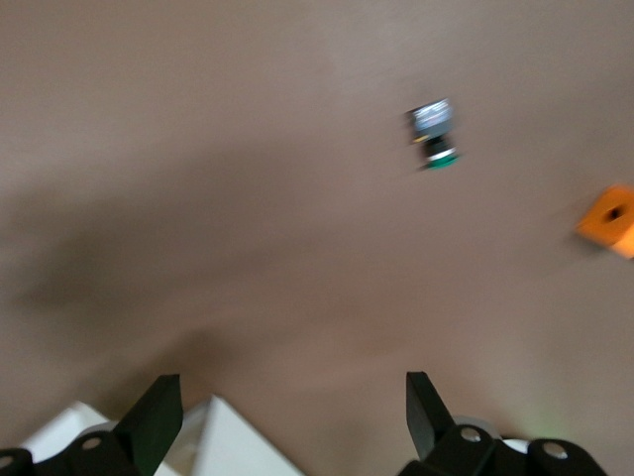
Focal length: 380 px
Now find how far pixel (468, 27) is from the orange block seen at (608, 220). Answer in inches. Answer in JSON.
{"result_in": 12.2}
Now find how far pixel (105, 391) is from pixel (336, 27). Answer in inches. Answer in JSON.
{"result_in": 24.1}
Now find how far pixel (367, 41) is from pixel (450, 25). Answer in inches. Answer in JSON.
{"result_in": 3.9}
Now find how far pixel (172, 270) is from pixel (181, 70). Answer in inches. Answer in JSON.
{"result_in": 10.1}
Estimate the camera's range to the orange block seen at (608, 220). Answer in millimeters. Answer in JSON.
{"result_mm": 502}
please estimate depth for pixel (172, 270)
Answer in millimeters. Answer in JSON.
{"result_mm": 528}
